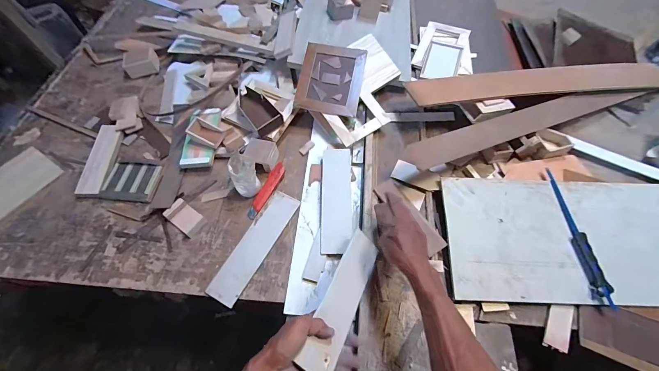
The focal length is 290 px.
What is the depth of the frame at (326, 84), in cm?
74.5
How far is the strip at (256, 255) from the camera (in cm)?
62.0
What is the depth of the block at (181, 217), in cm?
64.9
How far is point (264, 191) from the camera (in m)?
0.675
